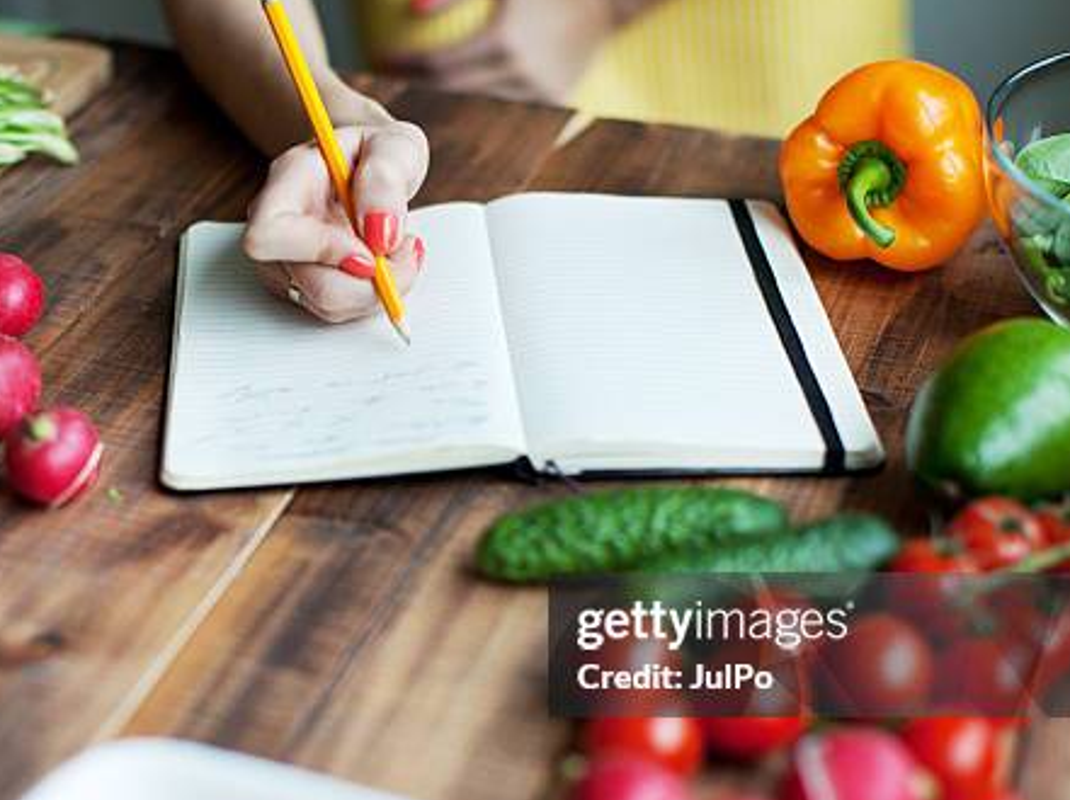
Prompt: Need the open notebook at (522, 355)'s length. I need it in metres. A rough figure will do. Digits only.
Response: 0.26

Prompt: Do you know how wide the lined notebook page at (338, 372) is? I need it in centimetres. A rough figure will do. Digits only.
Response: 13

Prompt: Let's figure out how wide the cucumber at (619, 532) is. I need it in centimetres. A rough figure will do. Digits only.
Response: 3

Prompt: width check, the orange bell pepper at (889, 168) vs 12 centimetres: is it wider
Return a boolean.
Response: false

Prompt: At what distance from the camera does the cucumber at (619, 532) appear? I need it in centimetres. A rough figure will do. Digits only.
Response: 84

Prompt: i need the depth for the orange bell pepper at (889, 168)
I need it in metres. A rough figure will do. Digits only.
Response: 1.00

